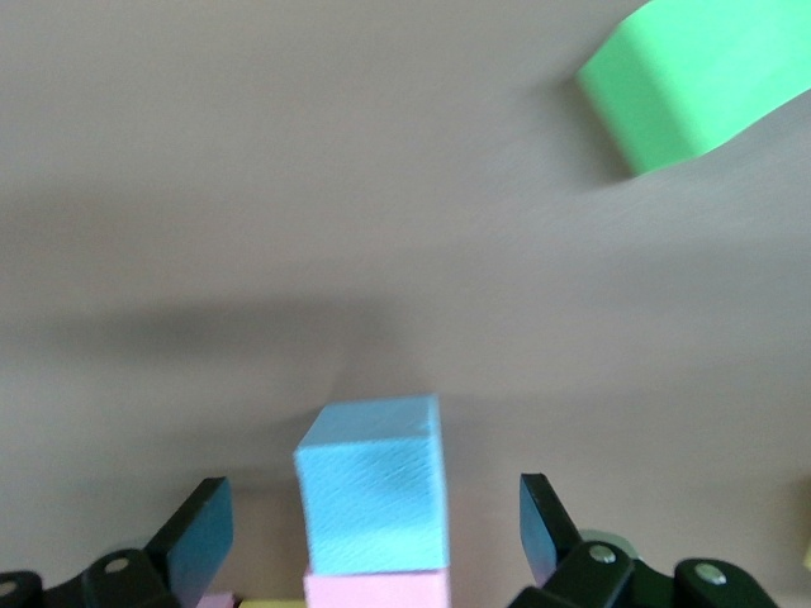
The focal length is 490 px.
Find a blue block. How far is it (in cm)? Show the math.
Pixel: (375, 500)
Edges: (301, 492), (444, 481)
Apparent size = √((444 - 301)² + (492 - 481)²) = 143 px
Physical size ≈ 6.1 cm
Depth = focal length × physical size / apparent size = 490 × 6.1 / 143 = 20.9 cm
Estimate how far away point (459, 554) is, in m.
0.275
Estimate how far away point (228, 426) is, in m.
0.270
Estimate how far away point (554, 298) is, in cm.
25.3
